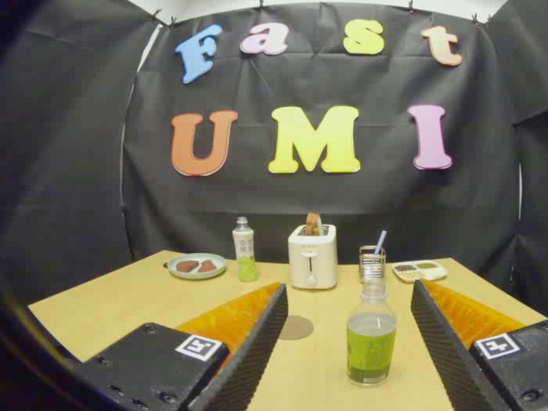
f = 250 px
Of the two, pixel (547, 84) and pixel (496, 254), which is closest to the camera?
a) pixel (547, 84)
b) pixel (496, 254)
a) pixel (547, 84)
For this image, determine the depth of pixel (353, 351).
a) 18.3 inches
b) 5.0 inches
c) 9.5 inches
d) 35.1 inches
c) 9.5 inches
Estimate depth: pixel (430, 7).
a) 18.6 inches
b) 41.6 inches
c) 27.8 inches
c) 27.8 inches
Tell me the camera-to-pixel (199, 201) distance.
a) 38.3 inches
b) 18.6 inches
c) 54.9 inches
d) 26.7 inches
a) 38.3 inches
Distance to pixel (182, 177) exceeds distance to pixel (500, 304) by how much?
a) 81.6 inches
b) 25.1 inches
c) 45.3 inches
b) 25.1 inches
